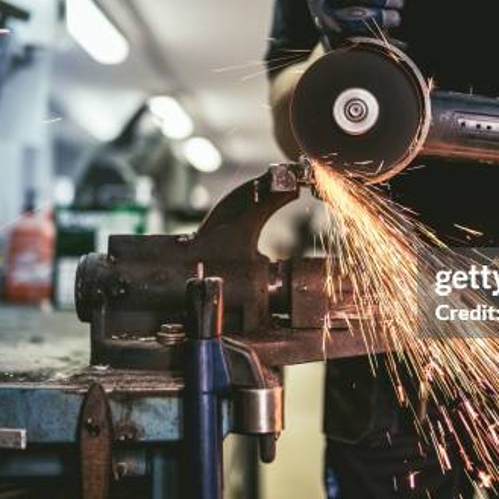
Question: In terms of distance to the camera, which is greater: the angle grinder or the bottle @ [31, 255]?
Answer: The bottle

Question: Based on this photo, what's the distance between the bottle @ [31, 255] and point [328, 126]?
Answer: 123.8 cm

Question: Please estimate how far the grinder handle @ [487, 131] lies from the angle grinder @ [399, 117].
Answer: 8.9 cm

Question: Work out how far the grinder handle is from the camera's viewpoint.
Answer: 98.3 cm

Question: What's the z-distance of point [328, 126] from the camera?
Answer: 95.7 cm

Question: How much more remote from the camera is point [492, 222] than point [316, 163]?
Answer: 18.9 cm

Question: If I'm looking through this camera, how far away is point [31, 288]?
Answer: 203.4 cm

